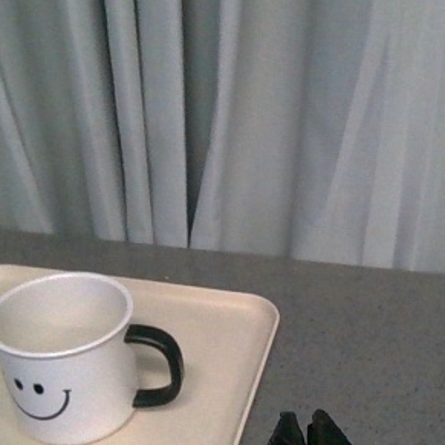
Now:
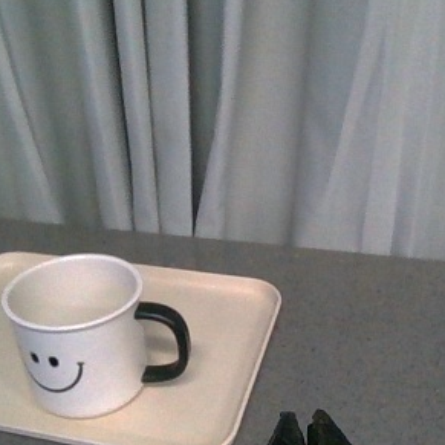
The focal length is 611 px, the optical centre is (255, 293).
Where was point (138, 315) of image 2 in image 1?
[128, 339]
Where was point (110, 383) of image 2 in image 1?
[99, 409]
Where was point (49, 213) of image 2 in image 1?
[40, 222]
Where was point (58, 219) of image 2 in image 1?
[50, 228]
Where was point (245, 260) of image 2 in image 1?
[242, 273]
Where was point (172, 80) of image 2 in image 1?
[166, 87]
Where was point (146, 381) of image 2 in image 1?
[137, 406]
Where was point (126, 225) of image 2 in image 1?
[119, 235]
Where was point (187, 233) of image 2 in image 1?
[182, 244]
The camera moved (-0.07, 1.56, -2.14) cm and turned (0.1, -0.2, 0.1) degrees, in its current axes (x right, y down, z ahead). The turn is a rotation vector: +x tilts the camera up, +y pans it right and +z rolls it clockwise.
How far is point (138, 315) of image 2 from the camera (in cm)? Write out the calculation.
Same point in image 1: (128, 339)
Lens distortion: small
With the camera's turn undone = (128, 339) rotated by (-0.1, 0.2, -0.1) degrees = (130, 340)
Parallax in y = 340 − 315 = 25 px
Pixels from centre = 340 − 293 = 47 px
Depth = (focal length × move down − pixels from centre × move ahead) ÷ parallax = (611 × 1.56 − 47 × (-2.14)) ÷ 25 = (953.16 − (-100.58)) ÷ 25 = 1053.74 ÷ 25 = 42.1 cm
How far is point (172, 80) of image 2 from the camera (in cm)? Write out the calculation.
Same point in image 1: (166, 87)
Lens distortion: small
With the camera's turn undone = (166, 87) rotated by (-0.1, 0.2, -0.1) degrees = (168, 88)
Parallax in y = 88 − 80 = 8 px, too small to triangulate
Depth ≈ 57.3 cm
